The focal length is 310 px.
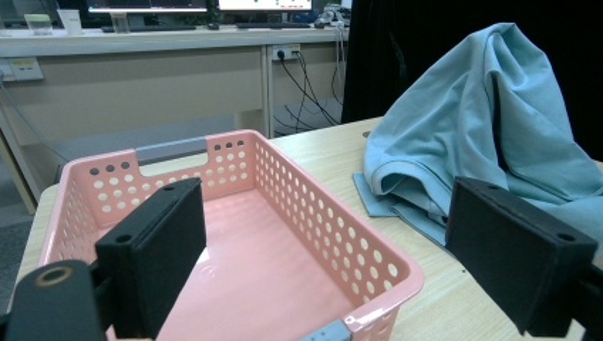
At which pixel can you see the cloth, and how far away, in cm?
(491,134), 33.6 cm

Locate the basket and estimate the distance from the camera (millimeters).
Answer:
(334, 249), 270 millimeters

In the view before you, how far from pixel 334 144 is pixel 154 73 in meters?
1.232

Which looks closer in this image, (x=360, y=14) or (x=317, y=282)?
(x=317, y=282)

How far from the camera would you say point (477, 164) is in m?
0.333

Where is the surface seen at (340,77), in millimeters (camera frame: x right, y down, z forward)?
(260, -594, 1968)

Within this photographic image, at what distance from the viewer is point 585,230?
11.54 inches

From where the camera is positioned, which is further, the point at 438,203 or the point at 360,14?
the point at 360,14

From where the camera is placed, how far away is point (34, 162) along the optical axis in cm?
145.5

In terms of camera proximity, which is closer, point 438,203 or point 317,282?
point 317,282

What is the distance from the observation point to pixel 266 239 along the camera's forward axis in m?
0.338

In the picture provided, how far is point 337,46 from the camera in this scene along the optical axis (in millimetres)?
1856

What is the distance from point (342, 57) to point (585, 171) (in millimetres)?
1721

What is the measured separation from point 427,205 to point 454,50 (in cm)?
20.7

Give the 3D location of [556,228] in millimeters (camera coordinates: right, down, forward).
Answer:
(56, 13, 67)

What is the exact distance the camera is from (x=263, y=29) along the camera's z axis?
69.06 inches

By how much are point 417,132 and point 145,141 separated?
216.6cm

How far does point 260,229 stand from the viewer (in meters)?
0.352

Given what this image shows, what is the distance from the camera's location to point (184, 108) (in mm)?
1596
